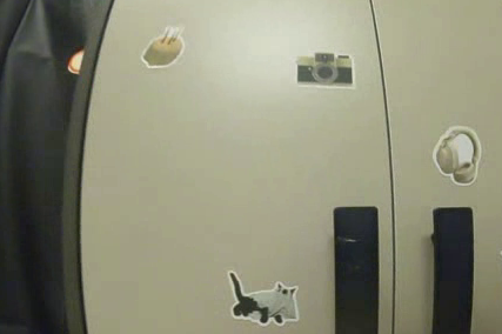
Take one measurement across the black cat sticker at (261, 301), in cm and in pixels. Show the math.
Physical size ≈ 4.5 cm
Opposite edges: (234, 295), (296, 309)
Size in pixels = sqrt((296 - 234)^2 + (309 - 295)^2) = 64 px
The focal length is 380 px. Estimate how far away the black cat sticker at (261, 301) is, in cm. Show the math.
Depth = focal length * physical size / size in pixels = 380 * 4.5 / 64 = 26.7 cm
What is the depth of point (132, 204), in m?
0.260
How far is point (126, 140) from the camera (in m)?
0.263
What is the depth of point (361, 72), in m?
0.264
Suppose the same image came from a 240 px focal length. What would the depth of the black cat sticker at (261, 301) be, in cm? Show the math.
Depth = focal length * physical size / size in pixels = 240 * 4.5 / 64 = 16.9 cm
